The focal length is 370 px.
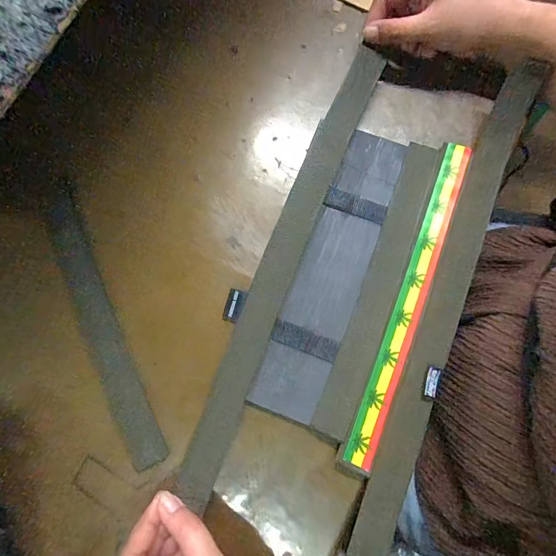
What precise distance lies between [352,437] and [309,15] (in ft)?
1.230

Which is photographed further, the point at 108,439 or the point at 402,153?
the point at 402,153

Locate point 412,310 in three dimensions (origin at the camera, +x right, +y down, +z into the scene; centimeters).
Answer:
(10.6, 2.6, 29.1)

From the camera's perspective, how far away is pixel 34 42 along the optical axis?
0.561ft

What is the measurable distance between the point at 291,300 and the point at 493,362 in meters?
0.171

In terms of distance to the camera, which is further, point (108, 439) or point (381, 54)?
point (381, 54)

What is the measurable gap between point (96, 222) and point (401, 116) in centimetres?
27.9

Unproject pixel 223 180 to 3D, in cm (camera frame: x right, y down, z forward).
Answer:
(-4.8, -8.5, 32.0)

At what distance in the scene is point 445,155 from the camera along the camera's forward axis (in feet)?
1.018

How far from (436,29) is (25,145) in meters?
0.327

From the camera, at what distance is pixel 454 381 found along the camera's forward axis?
327mm

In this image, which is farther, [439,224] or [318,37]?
[318,37]

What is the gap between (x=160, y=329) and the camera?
0.987 feet

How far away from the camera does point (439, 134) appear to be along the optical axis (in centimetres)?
32.2

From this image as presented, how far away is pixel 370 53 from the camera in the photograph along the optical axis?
323mm

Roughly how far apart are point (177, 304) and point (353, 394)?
15.6 centimetres

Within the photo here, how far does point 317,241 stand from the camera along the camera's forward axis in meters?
0.305

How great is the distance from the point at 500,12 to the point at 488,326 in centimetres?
24.9

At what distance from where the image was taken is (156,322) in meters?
0.302

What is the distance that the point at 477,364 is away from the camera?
31.0cm

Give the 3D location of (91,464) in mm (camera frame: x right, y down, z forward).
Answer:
(-140, 140, 281)
